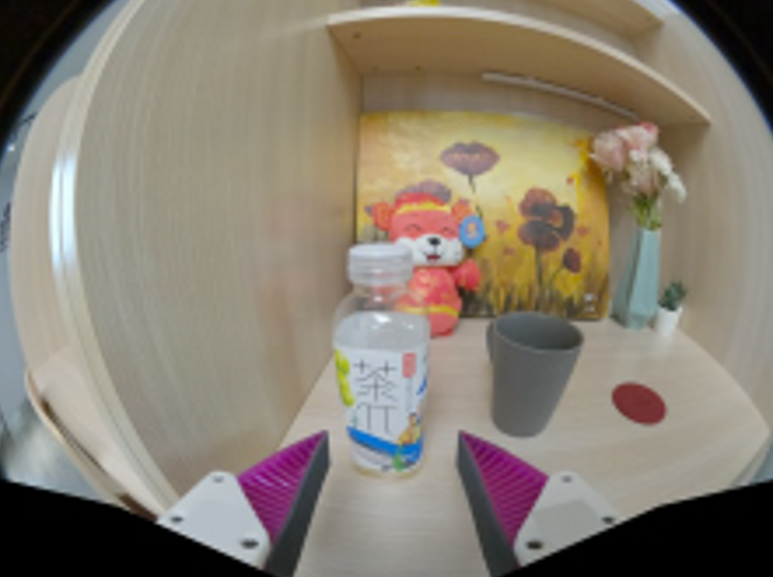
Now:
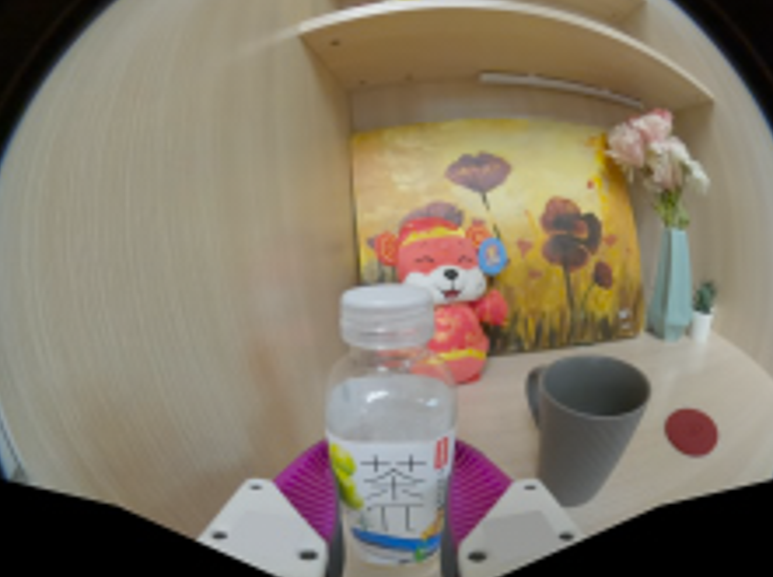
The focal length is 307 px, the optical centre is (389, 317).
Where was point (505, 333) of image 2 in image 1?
[477, 299]
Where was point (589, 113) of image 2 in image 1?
[581, 117]
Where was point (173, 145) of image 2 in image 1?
[236, 118]
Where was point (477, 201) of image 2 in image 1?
[464, 183]
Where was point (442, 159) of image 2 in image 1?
[438, 144]
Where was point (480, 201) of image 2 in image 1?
[467, 183]
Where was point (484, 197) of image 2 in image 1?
[471, 181]
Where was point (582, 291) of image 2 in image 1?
[551, 272]
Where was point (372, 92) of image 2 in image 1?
[383, 77]
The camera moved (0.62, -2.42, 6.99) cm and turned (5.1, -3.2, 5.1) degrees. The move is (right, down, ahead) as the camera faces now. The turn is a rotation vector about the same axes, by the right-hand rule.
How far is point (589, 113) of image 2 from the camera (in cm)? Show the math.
Match in image 1: (581, 117)
Lens distortion: too large to triangulate
Depth by eye ≈ 40.3 cm
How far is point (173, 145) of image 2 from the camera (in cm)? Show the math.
Match in image 1: (236, 118)
Lens distortion: too large to triangulate
Depth by eye ≈ 11.6 cm
